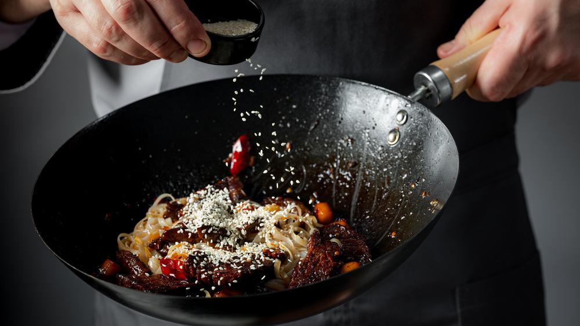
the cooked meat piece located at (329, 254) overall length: 6.4 cm
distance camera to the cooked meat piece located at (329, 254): 47.8 cm
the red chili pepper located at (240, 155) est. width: 1.6 cm
